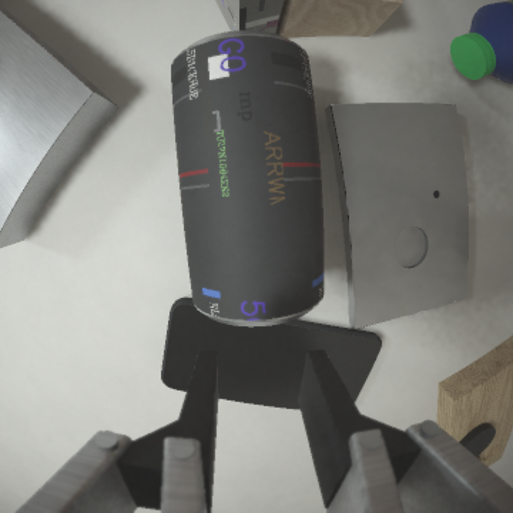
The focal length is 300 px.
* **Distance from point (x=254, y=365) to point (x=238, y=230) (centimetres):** 11
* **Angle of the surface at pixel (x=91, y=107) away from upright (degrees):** 1
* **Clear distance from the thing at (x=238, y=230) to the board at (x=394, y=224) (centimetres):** 2
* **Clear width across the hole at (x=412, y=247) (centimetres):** 3
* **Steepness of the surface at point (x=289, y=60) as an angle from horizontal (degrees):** 35
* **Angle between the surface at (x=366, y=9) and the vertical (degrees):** 0
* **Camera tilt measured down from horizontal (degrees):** 76
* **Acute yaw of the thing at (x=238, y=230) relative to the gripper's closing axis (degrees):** 84
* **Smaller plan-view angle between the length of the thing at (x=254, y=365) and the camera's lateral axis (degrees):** 13
